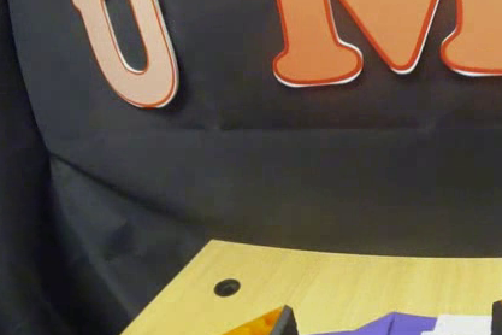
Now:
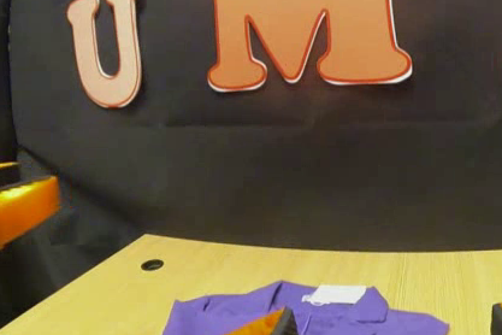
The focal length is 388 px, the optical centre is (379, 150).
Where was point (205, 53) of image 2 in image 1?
[264, 35]
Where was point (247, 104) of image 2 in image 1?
[334, 102]
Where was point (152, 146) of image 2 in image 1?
[210, 152]
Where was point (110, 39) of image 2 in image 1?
[129, 24]
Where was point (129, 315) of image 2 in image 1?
out of view
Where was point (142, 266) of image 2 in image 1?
[216, 290]
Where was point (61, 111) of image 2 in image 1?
[91, 114]
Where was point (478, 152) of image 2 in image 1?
out of view
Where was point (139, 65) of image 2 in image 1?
[172, 55]
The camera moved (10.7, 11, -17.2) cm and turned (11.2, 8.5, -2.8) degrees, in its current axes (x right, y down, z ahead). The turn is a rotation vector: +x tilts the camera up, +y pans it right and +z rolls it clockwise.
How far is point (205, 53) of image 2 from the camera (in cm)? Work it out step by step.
Match in image 1: (264, 35)
Lens distortion: too large to triangulate
Depth: about 61.0 cm
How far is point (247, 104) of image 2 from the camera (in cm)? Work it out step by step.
Match in image 1: (334, 102)
Lens distortion: too large to triangulate
Depth: about 64.3 cm
